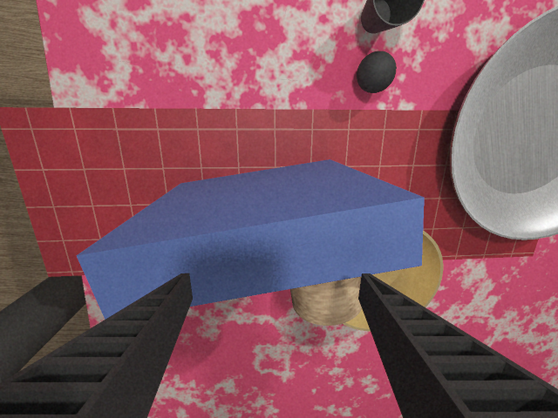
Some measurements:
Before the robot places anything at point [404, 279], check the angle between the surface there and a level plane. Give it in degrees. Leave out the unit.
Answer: 68
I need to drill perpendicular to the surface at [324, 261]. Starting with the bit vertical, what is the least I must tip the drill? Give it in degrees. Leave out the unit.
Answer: 0
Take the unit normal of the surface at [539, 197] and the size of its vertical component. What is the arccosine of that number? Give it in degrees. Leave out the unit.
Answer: 21
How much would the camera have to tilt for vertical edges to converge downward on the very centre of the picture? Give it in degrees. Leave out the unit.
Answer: 18
